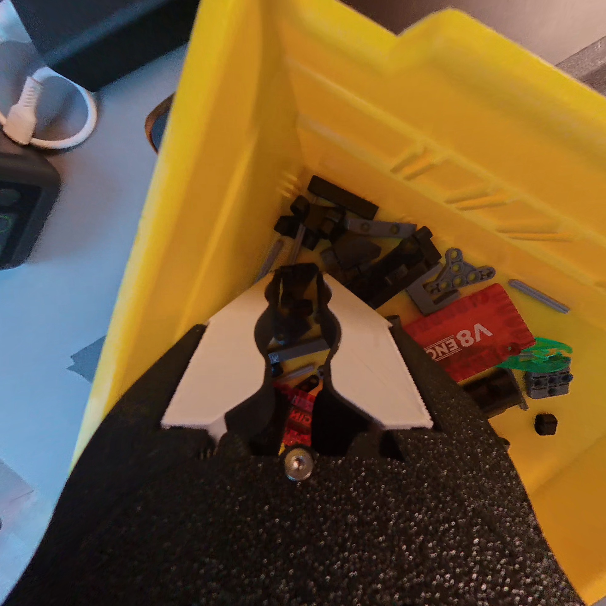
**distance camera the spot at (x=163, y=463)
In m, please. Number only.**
0.056

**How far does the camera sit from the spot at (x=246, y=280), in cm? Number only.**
13.5

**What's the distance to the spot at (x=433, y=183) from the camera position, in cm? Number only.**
8.6

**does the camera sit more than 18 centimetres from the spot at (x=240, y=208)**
No.

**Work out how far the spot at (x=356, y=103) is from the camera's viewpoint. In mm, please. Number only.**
65

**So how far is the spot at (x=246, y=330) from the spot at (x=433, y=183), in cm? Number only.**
8.2

